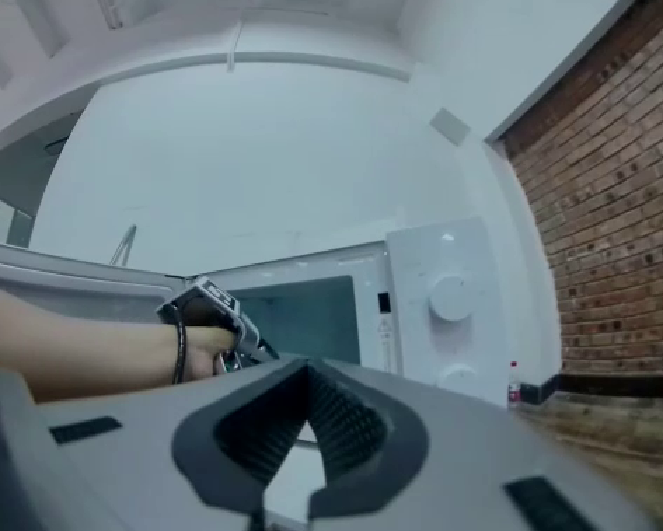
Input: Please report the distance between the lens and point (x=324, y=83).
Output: Roughly 103.8 cm.
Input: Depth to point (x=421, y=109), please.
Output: Roughly 117.8 cm.
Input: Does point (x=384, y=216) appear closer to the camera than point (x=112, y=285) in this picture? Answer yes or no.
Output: No.
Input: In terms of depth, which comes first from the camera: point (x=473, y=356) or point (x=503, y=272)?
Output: Point (x=473, y=356).
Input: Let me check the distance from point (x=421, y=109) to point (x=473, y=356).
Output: Roughly 158.6 cm.
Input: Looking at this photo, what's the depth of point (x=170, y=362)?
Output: Roughly 16.5 cm.
